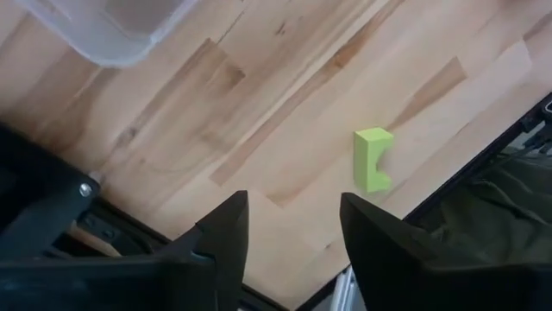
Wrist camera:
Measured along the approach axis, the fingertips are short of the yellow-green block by 172 mm.
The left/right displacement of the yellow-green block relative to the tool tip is 84 mm to the right.
